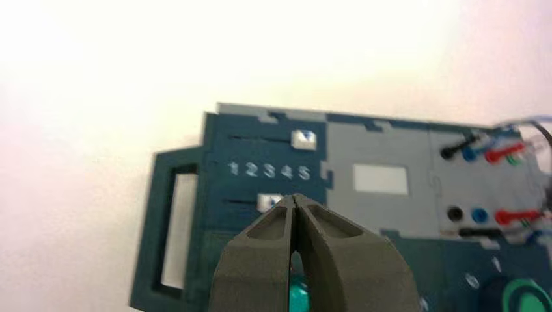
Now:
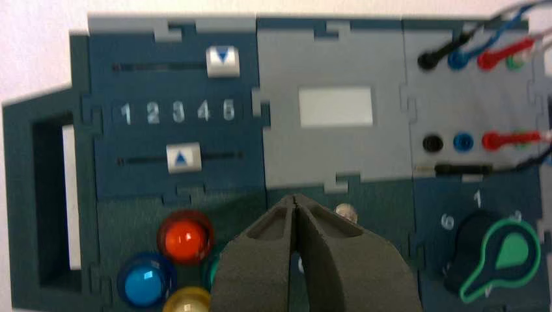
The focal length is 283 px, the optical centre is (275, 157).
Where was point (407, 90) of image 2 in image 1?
[433, 172]
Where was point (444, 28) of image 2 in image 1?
[458, 131]
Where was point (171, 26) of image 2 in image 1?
[270, 114]
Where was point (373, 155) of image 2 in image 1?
[408, 218]
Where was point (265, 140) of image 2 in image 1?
[328, 197]
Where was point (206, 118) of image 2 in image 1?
[289, 177]
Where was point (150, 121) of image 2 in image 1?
[251, 175]
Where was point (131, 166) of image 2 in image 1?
[232, 205]
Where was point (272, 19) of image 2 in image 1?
[336, 115]
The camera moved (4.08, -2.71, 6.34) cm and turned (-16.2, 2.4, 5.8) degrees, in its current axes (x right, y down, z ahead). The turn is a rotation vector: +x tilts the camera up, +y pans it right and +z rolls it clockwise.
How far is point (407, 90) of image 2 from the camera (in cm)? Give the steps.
Match in image 1: (433, 172)
Lens distortion: small
Without the rotation = (433, 172) rotated by (16.2, -2.4, -5.8) degrees = (419, 76)
Parallax in y = 76 - 90 = -14 px
Pixels from centre = 76 - 157 = -81 px
Depth = (focal length * move down - pixels from centre * move ahead) / parallax = (283 * (-2.71) - (-81) * 6.34) / (-14) = (-766.93 - (-513.54)) / (-14) = -253.39 / (-14) = 18.1 cm
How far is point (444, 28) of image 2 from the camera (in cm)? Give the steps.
Match in image 1: (458, 131)
Lens distortion: small
Without the rotation = (458, 131) rotated by (16.2, -2.4, -5.8) degrees = (447, 28)
Parallax in x = 447 - 444 = 3 px, too small to triangulate
Depth by eye ~ 19.3 cm
